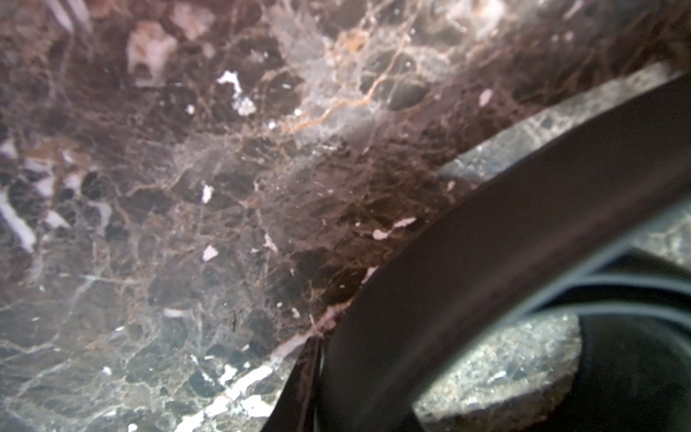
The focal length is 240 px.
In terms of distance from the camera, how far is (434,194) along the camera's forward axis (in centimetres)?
6.5

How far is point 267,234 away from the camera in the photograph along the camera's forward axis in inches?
2.76

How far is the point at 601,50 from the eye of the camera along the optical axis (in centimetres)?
5.4

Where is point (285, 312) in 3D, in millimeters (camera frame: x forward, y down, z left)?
(77, 30, 17)

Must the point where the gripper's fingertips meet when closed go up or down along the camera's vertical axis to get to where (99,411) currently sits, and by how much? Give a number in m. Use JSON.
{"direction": "down", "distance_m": 0.024}

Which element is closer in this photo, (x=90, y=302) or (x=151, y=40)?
(x=151, y=40)

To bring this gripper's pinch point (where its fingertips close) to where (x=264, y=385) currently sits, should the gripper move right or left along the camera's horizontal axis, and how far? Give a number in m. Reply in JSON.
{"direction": "left", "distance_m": 0.027}

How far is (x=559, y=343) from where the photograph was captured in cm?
9.3

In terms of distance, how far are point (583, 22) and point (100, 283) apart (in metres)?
0.144

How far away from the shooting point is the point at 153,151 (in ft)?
0.209

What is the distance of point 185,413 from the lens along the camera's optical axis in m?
0.094

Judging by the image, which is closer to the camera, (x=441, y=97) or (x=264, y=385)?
(x=441, y=97)

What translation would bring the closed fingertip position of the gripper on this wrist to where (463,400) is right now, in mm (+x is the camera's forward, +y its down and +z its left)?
(6, 24, -51)

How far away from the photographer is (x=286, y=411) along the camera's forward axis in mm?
61

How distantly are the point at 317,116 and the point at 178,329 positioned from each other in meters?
0.079

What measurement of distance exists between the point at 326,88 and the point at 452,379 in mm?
111

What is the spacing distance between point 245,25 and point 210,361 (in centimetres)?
9.6

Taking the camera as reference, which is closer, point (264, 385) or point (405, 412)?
point (405, 412)

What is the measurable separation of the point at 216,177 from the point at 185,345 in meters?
0.058

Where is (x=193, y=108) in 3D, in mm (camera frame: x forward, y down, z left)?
(60, -24, 36)

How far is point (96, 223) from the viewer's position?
2.76 inches

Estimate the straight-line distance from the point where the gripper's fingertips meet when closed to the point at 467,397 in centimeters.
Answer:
5.8

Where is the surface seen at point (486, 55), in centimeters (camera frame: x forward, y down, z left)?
(5.5, -3.3, -3.3)

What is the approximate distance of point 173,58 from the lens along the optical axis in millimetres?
56

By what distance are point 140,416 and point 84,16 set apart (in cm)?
12.6
